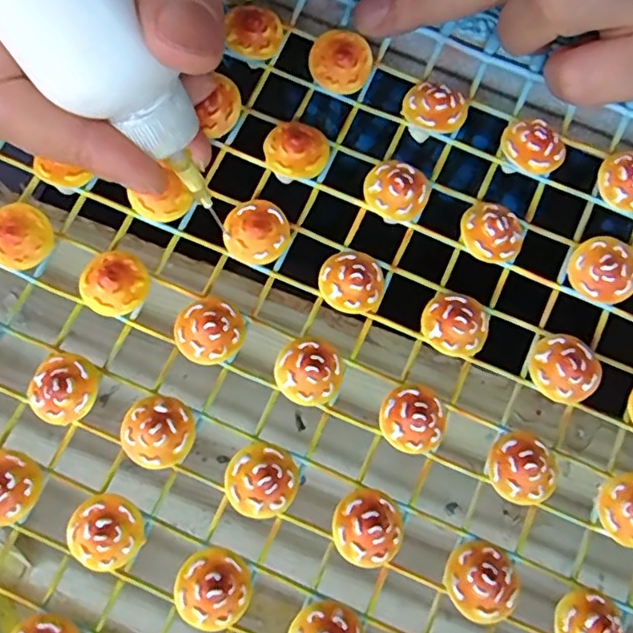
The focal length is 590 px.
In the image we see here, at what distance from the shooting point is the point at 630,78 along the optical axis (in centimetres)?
16.8

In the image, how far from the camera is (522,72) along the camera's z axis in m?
0.195

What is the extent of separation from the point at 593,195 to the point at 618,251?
2.3 centimetres

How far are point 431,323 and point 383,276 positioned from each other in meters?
0.021

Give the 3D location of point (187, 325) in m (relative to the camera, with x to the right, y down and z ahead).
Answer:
(-0.038, 0.003, 0.172)

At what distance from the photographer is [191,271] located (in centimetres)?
20.7

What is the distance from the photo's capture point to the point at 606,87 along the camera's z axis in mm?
169

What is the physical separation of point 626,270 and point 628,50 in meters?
0.062

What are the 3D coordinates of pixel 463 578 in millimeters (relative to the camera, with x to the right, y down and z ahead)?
(39, 70, 158)

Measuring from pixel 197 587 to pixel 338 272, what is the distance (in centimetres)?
9.5

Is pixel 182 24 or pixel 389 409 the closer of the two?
pixel 182 24

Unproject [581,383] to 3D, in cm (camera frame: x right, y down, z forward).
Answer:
(7.6, 1.9, 17.1)

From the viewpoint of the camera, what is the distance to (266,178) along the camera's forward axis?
0.622 ft

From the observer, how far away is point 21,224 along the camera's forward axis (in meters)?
0.175

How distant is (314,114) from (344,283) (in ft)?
0.198

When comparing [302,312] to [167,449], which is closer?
[167,449]

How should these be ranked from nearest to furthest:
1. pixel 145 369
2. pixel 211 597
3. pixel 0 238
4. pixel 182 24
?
1. pixel 182 24
2. pixel 211 597
3. pixel 0 238
4. pixel 145 369

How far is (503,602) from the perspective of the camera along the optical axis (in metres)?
0.157

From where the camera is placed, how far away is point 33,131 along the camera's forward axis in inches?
5.15

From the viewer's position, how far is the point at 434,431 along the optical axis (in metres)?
0.169

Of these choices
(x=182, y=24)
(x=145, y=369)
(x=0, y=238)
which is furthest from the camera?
(x=145, y=369)

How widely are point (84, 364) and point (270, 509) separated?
0.221 ft
